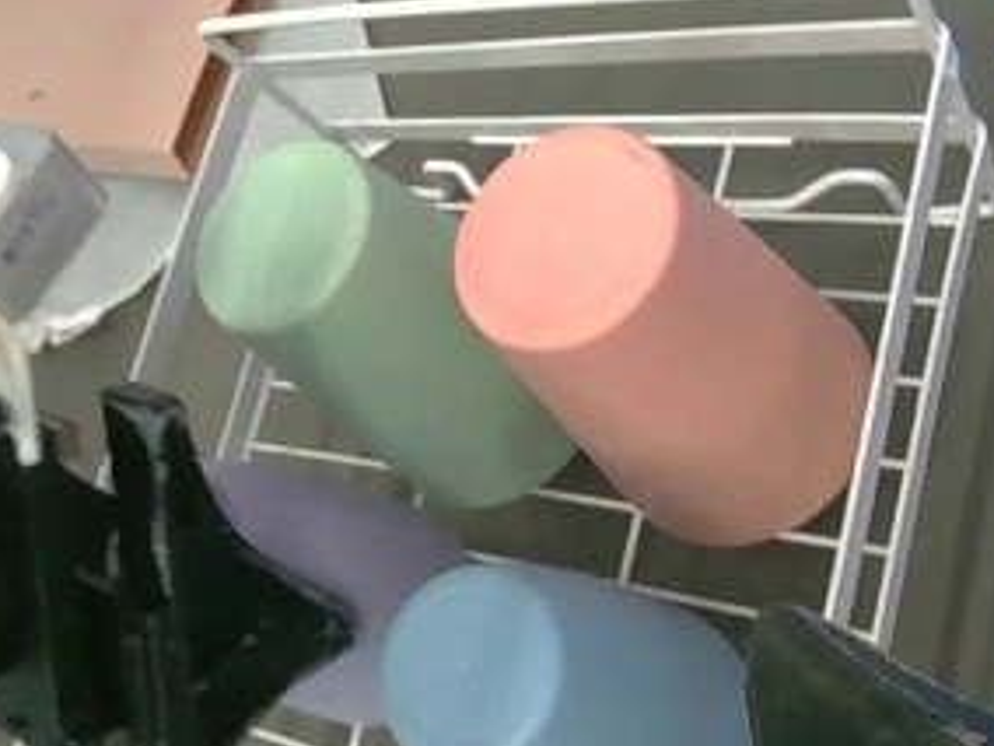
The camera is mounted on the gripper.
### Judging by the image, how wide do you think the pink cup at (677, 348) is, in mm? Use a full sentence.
The width of the pink cup at (677, 348) is 68 mm.

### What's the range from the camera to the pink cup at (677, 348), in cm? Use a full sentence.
In camera coordinates, the pink cup at (677, 348) has a depth of 33.3 cm.

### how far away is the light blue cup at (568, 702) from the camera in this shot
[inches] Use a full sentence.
Measured from the camera, the light blue cup at (568, 702) is 12.7 in away.

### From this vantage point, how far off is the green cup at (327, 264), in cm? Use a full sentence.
From the viewpoint of this photo, the green cup at (327, 264) is 37.1 cm away.

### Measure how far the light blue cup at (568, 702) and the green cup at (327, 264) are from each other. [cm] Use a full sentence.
Measured point to point, the light blue cup at (568, 702) and the green cup at (327, 264) are 13.3 cm apart.

